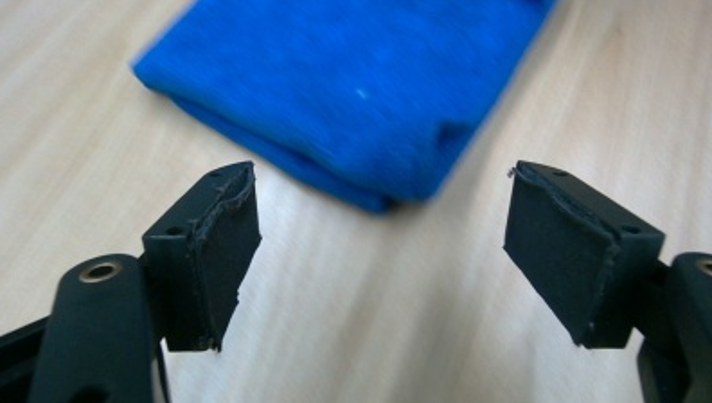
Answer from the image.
Q: i need the depth for pixel (405, 2)
A: 18.8 centimeters.
Q: Pixel (36, 135) — depth?
A: Close to 19.1 centimeters.
Q: Which is nearer to the camera, would you say: pixel (290, 22) or pixel (606, 247)?
A: Pixel (606, 247).
Q: what is distance between pixel (419, 315) and pixel (405, 2)
A: About 14.6 centimeters.
Q: Taking 30 centimeters as the threshold, is pixel (189, 58) beyond it from the camera? Write 1 for yes and 0 for no.
A: 0
Q: Checking: how far is pixel (63, 157) from my camera right now?
A: I'd estimate 18.3 centimeters.
Q: How far from pixel (36, 135) is pixel (290, 22)?
A: Straight line: 13.7 centimeters.
